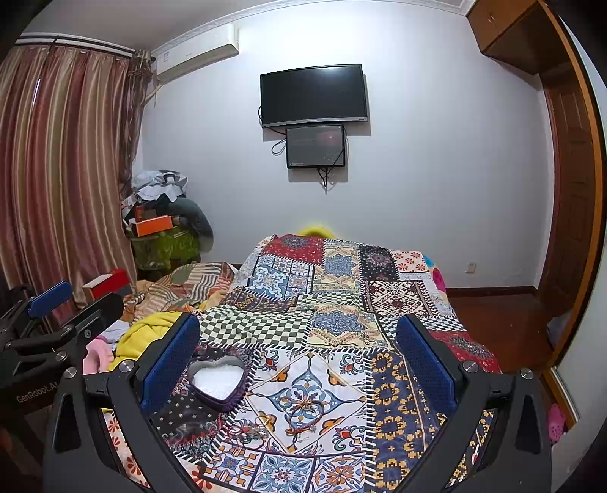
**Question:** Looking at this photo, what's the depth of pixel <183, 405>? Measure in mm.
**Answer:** 277 millimeters

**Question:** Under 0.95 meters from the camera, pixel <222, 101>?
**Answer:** no

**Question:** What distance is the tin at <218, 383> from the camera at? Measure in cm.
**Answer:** 32 centimeters

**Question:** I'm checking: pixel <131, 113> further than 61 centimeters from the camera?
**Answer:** yes

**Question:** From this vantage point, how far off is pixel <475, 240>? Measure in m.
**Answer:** 1.40 meters

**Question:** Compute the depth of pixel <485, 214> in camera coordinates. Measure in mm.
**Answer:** 1317 millimeters

